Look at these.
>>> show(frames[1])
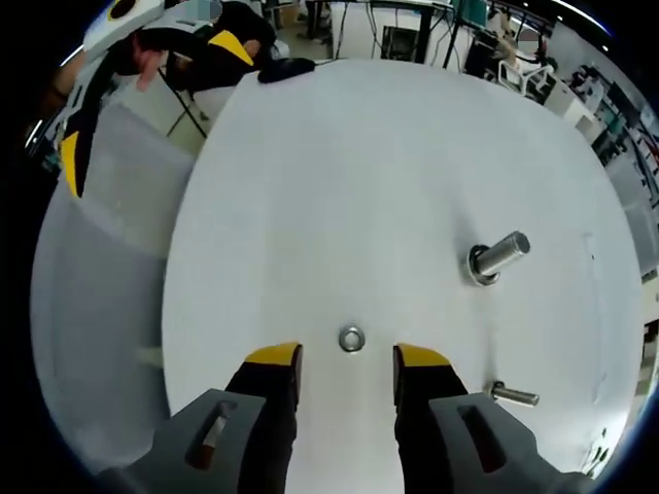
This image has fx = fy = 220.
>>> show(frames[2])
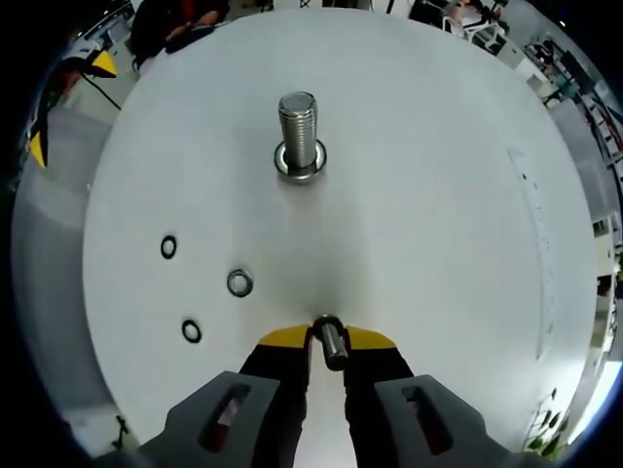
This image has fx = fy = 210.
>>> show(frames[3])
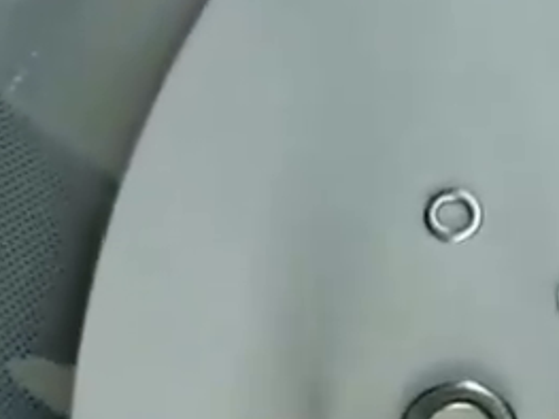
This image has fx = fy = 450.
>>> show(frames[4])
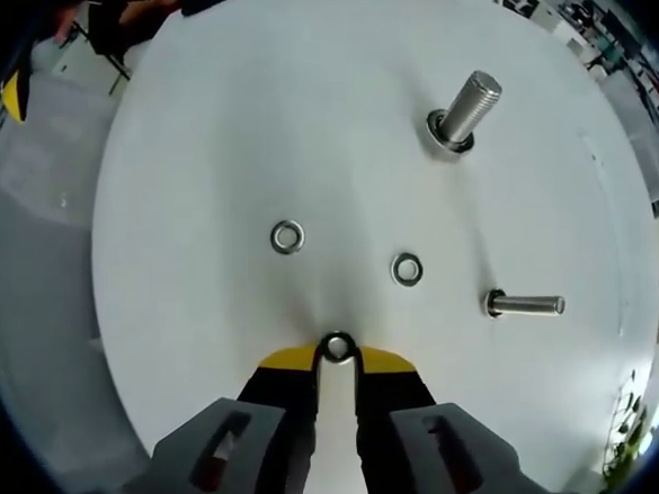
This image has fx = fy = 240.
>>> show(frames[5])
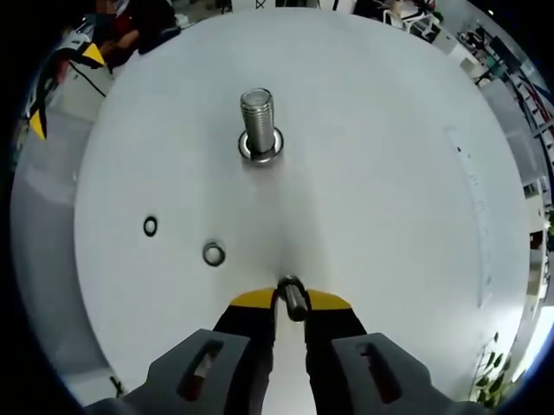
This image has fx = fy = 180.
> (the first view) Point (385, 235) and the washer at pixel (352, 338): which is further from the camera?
point (385, 235)
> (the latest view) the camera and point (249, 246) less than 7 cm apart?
No.
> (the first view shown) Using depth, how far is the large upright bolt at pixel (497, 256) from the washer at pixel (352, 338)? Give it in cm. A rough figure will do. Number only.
12
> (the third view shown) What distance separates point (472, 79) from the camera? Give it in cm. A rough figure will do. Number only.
16
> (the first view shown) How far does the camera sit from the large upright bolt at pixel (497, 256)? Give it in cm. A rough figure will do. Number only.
12
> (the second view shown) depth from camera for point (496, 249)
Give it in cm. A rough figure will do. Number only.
14
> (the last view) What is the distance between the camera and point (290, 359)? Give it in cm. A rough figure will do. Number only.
12
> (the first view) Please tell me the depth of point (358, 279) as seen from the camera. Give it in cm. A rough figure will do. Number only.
17
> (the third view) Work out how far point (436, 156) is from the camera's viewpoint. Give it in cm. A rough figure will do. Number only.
15
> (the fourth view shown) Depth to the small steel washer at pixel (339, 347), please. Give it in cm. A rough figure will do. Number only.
12
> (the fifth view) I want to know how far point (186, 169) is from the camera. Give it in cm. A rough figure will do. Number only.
15
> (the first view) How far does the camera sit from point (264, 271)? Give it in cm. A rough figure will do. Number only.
17
